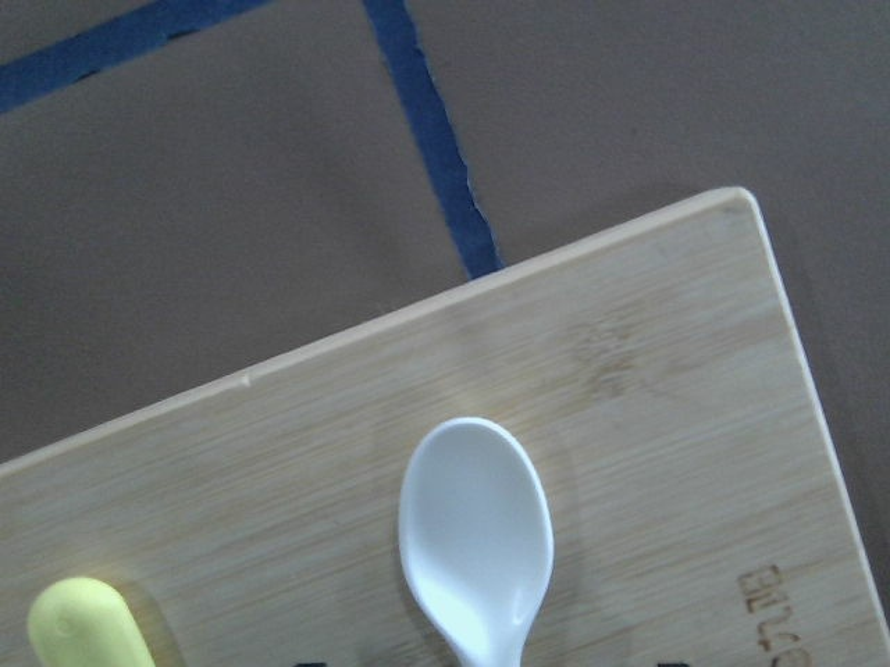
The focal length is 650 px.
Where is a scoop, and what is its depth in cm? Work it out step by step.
Position in the image: (474, 517)
Edges: (399, 541), (552, 541)
Span in pixels = 552 - 399 = 153 px
Physical span: about 3.4 cm
Depth = focal length * physical span / span in pixels = 650 * 3.4 / 153 = 14.4 cm
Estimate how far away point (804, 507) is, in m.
0.150
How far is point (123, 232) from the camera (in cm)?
15.5
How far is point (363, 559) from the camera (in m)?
0.151
